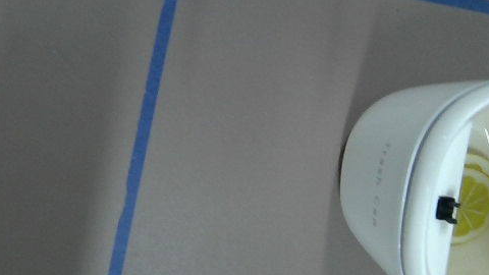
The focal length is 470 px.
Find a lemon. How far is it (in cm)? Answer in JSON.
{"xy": [479, 193], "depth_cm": 35.0}
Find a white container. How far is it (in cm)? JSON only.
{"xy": [411, 172], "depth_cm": 27.0}
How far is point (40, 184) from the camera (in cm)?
36.2
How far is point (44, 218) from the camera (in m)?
0.365
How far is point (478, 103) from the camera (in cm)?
26.3
